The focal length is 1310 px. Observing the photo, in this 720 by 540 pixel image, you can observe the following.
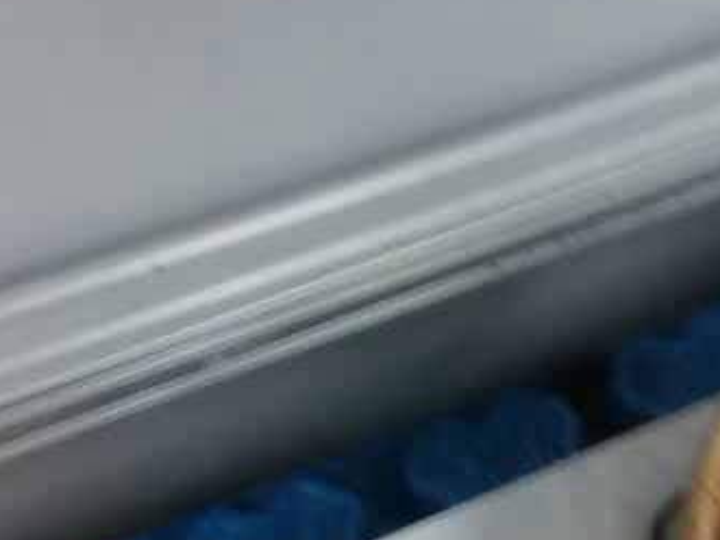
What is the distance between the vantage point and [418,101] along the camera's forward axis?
615 mm

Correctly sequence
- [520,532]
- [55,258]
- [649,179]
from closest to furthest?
[520,532] < [55,258] < [649,179]

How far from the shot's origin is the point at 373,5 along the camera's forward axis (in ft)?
1.827

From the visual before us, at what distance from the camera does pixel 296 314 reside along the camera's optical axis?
1.940ft

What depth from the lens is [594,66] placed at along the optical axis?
65.4 centimetres

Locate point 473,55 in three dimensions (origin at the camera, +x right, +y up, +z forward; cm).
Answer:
(5.1, 9.7, 60.8)

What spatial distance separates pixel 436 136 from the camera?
2.077ft

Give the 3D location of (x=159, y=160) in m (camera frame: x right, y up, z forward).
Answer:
(-0.086, 0.047, 0.568)

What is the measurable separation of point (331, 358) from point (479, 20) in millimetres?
230

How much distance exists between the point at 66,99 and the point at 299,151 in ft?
0.395

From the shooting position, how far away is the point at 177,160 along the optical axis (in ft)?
1.879

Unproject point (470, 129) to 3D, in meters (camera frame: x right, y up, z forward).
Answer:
(0.053, 0.068, 0.640)

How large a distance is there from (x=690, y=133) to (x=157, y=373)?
0.281m

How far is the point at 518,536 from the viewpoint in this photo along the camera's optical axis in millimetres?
511

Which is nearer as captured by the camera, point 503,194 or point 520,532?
point 520,532

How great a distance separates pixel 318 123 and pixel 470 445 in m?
0.287

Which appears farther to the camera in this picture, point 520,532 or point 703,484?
point 520,532

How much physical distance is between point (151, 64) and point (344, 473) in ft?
1.140

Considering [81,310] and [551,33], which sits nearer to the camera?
[81,310]

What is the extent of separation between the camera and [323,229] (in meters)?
0.595

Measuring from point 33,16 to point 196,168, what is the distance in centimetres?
11.7

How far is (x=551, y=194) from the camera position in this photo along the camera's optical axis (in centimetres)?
62.1

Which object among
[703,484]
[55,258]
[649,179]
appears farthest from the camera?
[649,179]
